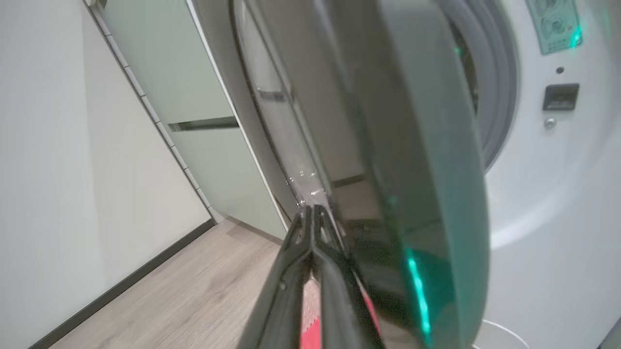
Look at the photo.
Tell me the distance from the viewpoint to pixel (147, 312).
A) 370 millimeters
B) 807 millimeters
C) 170 millimeters
D) 1760 millimeters

B

Is pixel (95, 23) more distant from the camera than 400 millimeters?
A) Yes
B) No

A

Distance of pixel (186, 114) from the lens?
A) 733 millimeters
B) 1599 millimeters

A

